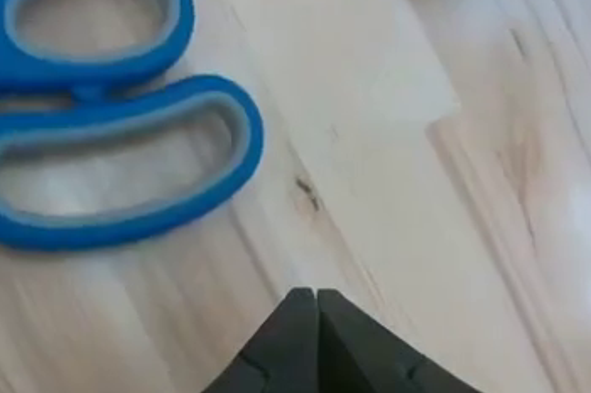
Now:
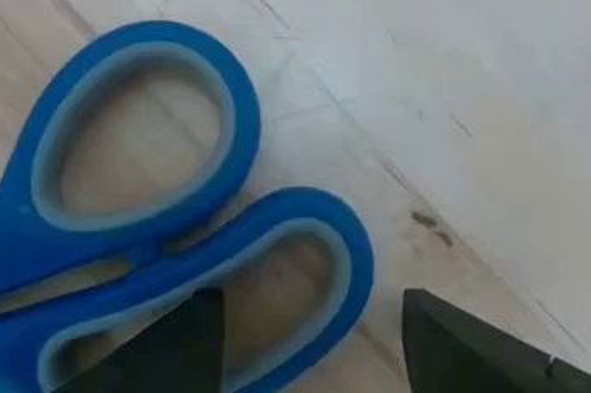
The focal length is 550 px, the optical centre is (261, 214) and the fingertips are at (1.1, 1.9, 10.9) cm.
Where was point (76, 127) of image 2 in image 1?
out of view
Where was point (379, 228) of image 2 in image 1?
[273, 180]
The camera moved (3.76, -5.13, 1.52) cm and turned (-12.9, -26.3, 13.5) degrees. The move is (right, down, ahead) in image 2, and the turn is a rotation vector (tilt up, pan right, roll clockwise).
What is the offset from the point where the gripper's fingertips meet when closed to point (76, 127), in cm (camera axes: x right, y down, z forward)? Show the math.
Match in image 1: out of view, so can't triangulate
Depth ≈ 11.0 cm
Right of the camera = (x - centre x) · depth / focal length = (76 - 261) · 11.0 / 550 = -3.7 cm
Down from the camera = (y - centre y) · depth / focal length = (127 - 214) · 11.0 / 550 = -1.7 cm
Offset = (right, down, depth) - fingertips = (-3.7, -1.7, 11.0) - (1.1, 1.9, 10.9) = (-4.8, -3.6, 0.1) cm
Between the fingers? no
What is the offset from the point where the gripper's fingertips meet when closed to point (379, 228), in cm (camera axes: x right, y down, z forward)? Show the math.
Match in image 1: (273, 180)
Lens distortion: small
Corrected for the turn = (273, 180) rotated by (12.9, 26.3, -13.5) degrees = (526, 2)
Parallax in y = 2 - 228 = -226 px
Pixels from centre = 2 - 214 = -212 px
Depth = (focal length · move down - pixels from centre · move ahead) / parallax = (550 · (-5.13) - (-212) · 1.52) / (-226) = (-2821.5 - (-322.24)) / (-226) = -2499.26 / (-226) = 11.1 cm
Right of the camera = (x - centre x) · depth / focal length = (379 - 261) · 11.1 / 550 = 2.4 cm
Down from the camera = (y - centre y) · depth / focal length = (228 - 214) · 11.1 / 550 = 0.3 cm
Offset = (right, down, depth) - fingertips = (2.4, 0.3, 11.1) - (1.1, 1.9, 10.9) = (1.3, -1.6, 0.2) cm
Between the fingers? maybe
